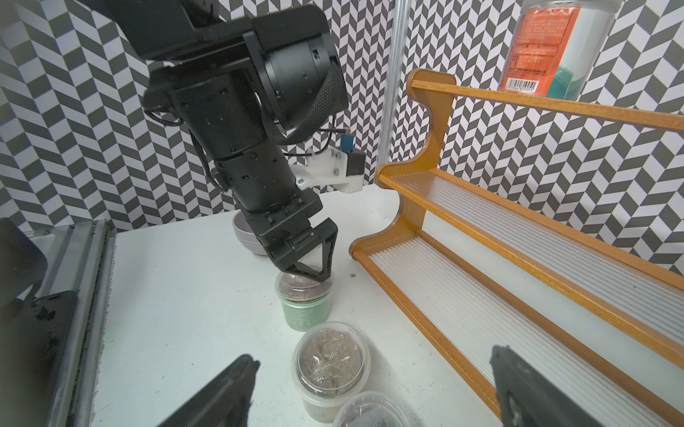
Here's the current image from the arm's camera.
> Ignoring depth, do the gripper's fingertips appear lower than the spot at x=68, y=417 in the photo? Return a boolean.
False.
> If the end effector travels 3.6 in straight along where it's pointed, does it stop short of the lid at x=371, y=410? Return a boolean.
False
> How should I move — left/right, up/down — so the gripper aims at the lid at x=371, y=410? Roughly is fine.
Right by 0 in, down by 6 in.
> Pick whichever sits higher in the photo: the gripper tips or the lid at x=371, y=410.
The gripper tips.
